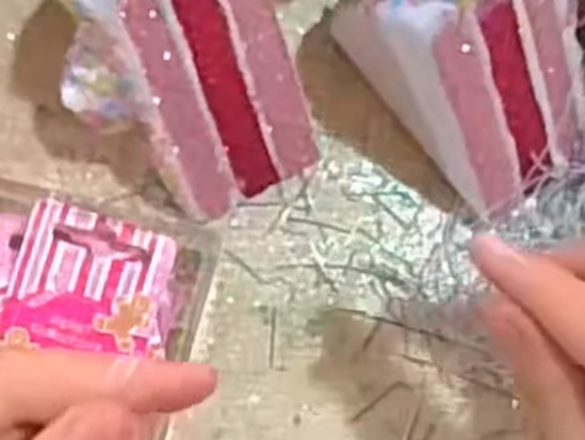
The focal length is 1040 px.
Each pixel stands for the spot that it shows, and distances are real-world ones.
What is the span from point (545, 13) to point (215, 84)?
0.322 ft

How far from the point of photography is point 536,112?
32.9 cm

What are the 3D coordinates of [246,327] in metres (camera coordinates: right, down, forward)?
(-0.015, 0.035, 0.337)

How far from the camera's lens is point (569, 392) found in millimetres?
260

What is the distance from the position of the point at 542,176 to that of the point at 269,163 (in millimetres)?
88

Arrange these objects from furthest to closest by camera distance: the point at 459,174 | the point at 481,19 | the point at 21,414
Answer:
1. the point at 459,174
2. the point at 481,19
3. the point at 21,414

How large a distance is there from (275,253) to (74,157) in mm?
72

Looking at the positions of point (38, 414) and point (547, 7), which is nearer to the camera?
point (38, 414)

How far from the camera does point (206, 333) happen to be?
33.5cm

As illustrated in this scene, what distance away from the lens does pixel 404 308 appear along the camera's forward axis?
344mm

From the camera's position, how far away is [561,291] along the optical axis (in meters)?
0.26

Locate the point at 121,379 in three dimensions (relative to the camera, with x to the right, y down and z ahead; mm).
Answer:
(-36, 33, 216)

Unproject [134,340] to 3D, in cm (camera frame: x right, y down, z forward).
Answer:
(-4.8, 3.6, 31.1)

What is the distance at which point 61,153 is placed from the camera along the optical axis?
33.6 cm

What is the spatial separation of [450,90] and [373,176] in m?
0.05

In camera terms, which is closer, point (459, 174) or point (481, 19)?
point (481, 19)

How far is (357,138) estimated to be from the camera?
351 millimetres

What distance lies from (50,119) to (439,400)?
0.16 m

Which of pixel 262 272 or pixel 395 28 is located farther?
pixel 262 272

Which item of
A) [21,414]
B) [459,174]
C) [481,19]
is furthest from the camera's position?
[459,174]

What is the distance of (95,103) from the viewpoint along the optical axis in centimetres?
30.6

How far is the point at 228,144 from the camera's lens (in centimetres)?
32.3

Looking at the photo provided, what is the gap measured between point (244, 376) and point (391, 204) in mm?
75
